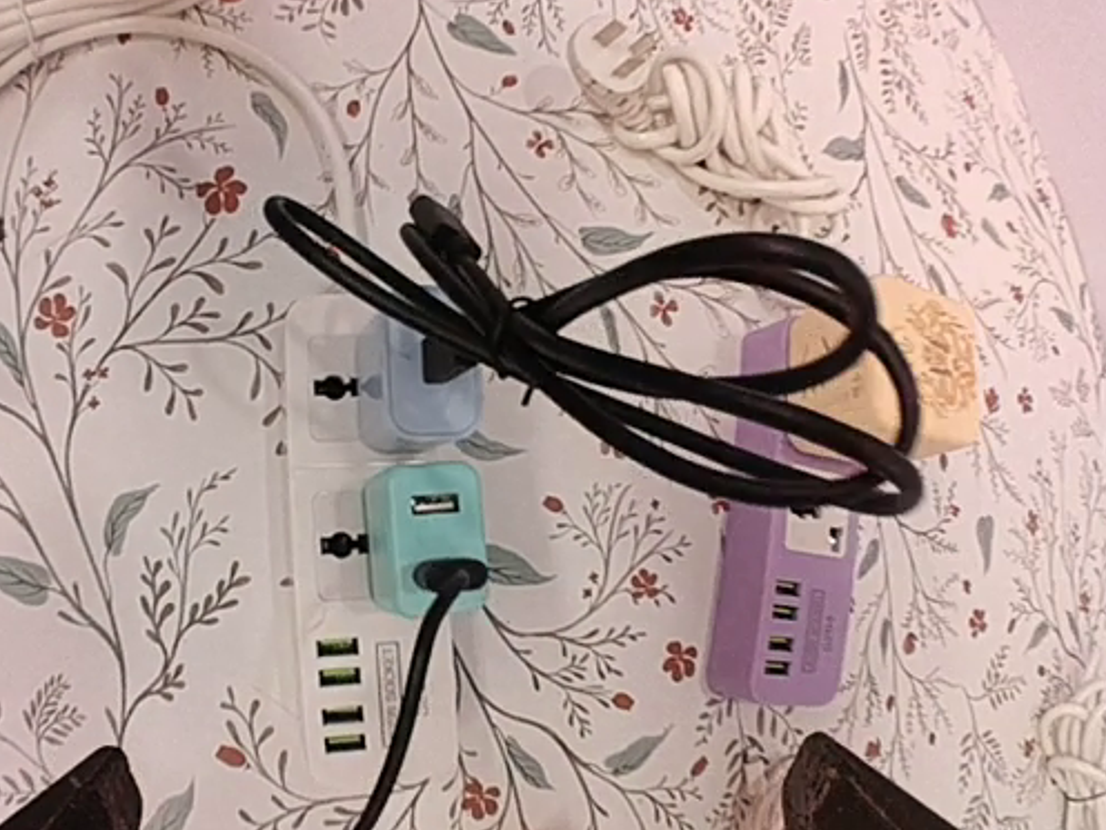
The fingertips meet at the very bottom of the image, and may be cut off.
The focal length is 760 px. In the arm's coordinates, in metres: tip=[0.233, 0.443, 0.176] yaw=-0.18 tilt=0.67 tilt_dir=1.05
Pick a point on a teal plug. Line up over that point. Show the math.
Teal plug: at (421, 506)
Spot straight below the gripper: (343, 660)
Error right in the picture ~ 0.016 m
Error up in the picture ~ 0.046 m
Picture right, in the arm's axes = (cos(yaw), sin(yaw)) = (cos(-0.18), sin(-0.18)) = (0.984, -0.179)
Picture up, in the arm's axes = (-sin(yaw), cos(yaw)) = (0.179, 0.984)
Move = error right * picture right + error up * picture up = 0.016 * (0.984, -0.179) + 0.046 * (0.179, 0.984) = (0.024, 0.042) m
Goal = tip + move = (0.233, 0.443) + (0.024, 0.042) = (0.257, 0.485) m
Distance to move = sqrt(0.024**2 + 0.042**2) = 0.048 m
Lined up already (within 0.02 m)? 0.048 >= 0.02, so no
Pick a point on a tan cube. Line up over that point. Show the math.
Tan cube: at (931, 328)
Spot straight below the gripper: (343, 660)
Error right in the picture ~ 0.197 m
Error up in the picture ~ 0.102 m
Picture right, in the arm's axes = (cos(yaw), sin(yaw)) = (cos(-0.18), sin(-0.18)) = (0.984, -0.179)
Picture up, in the arm's axes = (-sin(yaw), cos(yaw)) = (0.179, 0.984)
Move = error right * picture right + error up * picture up = 0.197 * (0.984, -0.179) + 0.102 * (0.179, 0.984) = (0.212, 0.065) m
Goal = tip + move = (0.233, 0.443) + (0.212, 0.065) = (0.445, 0.508) m
Distance to move = sqrt(0.212**2 + 0.065**2) = 0.222 m
Lined up already (within 0.02 m)? 0.222 >= 0.02, so no
